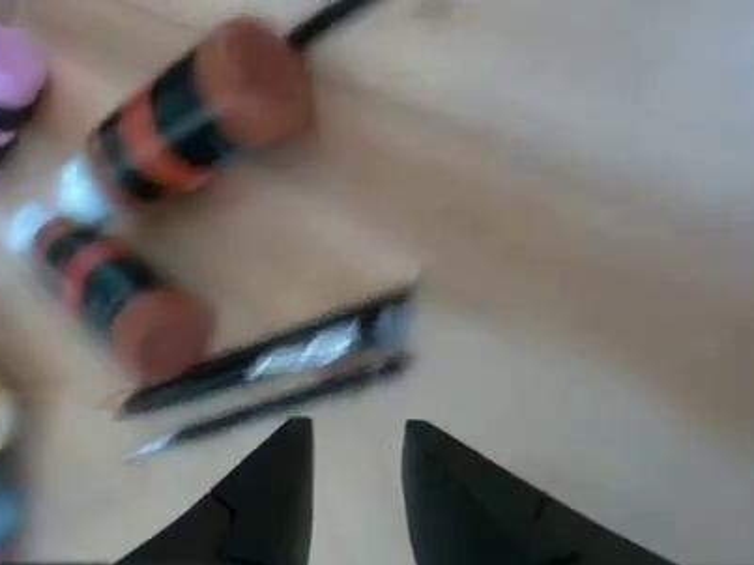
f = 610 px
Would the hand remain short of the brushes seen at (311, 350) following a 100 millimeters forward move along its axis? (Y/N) N
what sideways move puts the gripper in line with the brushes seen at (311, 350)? 8 millimeters left
